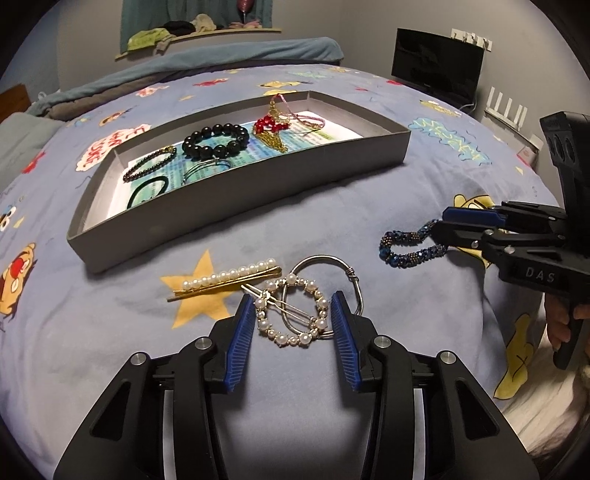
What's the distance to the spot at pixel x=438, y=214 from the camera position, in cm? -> Approx. 16.0cm
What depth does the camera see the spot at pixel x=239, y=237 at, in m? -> Approx. 0.138m
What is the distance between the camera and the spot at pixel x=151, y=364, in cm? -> Approx. 6.2cm
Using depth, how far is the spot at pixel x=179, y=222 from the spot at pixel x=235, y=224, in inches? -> Approx. 1.5in
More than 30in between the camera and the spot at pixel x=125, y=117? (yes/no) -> No
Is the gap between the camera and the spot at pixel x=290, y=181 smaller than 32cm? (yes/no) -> Yes
